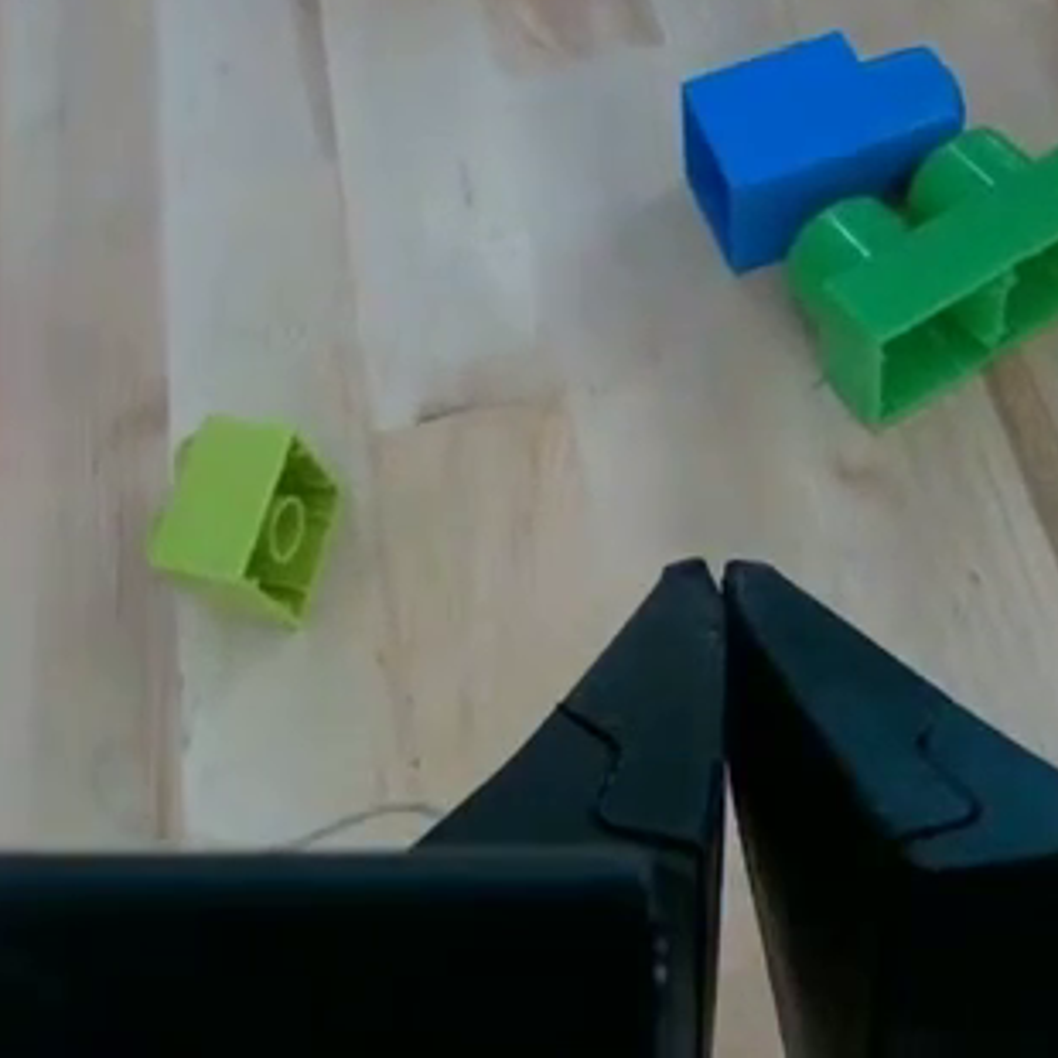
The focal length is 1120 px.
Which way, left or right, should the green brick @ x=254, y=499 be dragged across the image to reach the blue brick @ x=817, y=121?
right
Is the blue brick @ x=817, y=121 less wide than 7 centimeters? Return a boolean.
true
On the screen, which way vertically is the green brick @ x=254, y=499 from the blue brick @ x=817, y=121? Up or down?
down
